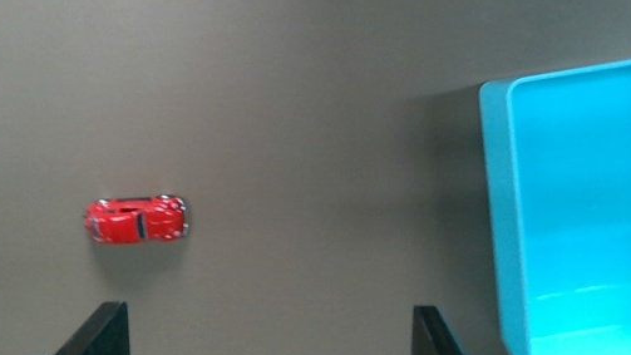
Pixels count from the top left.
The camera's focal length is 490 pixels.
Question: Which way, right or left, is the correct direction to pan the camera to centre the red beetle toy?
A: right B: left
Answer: B

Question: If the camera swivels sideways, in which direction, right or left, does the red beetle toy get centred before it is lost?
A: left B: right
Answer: A

